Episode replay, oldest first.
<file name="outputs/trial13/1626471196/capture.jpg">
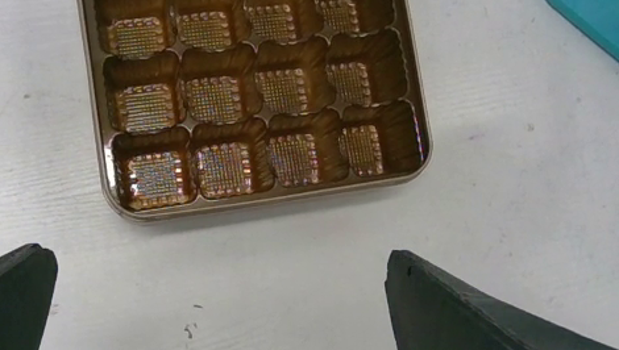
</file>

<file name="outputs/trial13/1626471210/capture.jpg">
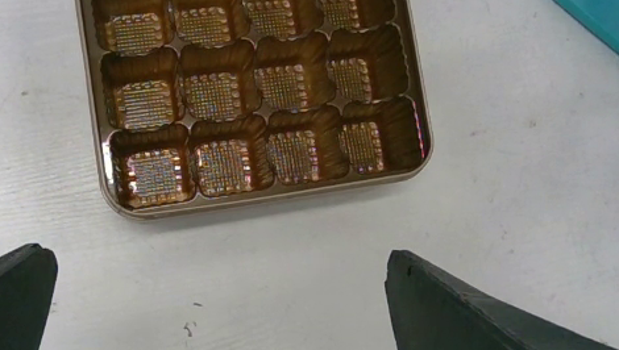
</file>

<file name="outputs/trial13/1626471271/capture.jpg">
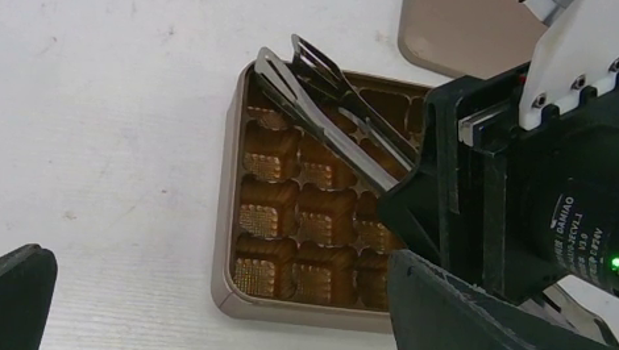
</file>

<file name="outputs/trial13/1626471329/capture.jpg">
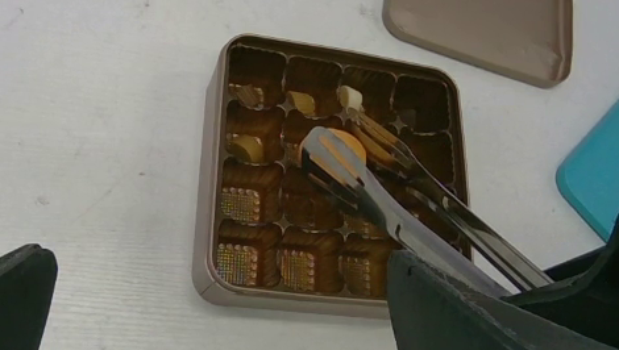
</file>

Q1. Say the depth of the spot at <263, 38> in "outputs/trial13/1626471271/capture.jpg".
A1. 50.4 centimeters

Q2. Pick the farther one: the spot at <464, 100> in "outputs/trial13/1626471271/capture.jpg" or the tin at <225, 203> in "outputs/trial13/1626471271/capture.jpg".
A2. the tin at <225, 203> in "outputs/trial13/1626471271/capture.jpg"

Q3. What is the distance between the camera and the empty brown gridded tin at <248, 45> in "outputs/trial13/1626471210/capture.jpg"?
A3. 34.2 centimeters

